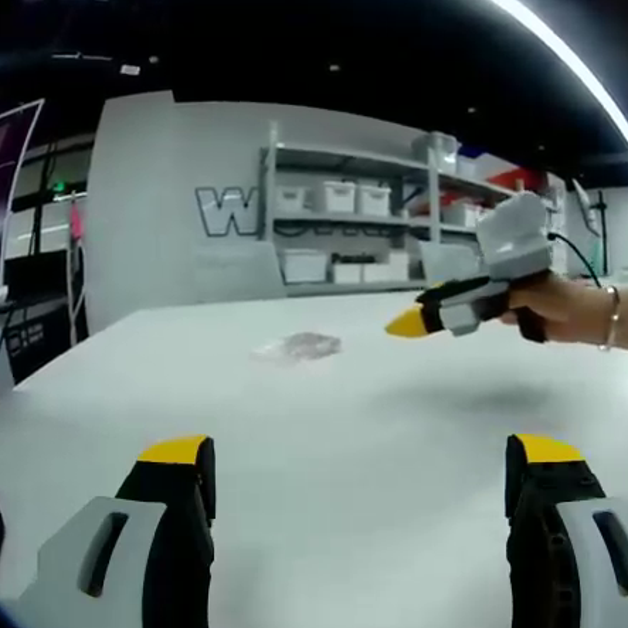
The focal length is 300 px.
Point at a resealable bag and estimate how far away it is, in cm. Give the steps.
Position in the image: (299, 348)
Opposite edges: (254, 355), (341, 340)
Apparent span = sqrt((341 - 254)^2 + (355 - 340)^2) = 88 px
Physical span ≈ 13.9 cm
Distance = focal length * physical span / apparent span = 300 * 13.9 / 88 = 47.4 cm
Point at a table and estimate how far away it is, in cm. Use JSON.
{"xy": [367, 435], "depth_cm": 23.2}
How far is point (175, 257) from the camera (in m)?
2.38
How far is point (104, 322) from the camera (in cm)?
201.0
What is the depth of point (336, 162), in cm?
256.3
